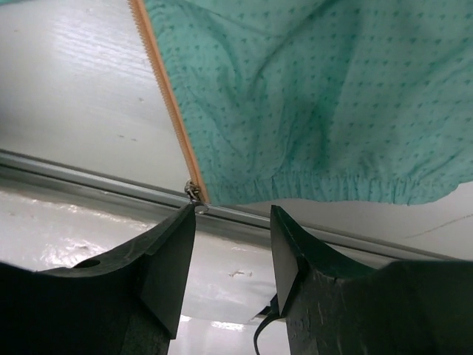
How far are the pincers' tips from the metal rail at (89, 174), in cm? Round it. 11 centimetres
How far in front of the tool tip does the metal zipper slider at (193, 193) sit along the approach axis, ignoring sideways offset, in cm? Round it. 3 centimetres
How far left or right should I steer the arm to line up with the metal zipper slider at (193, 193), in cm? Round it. Left by 3 centimetres
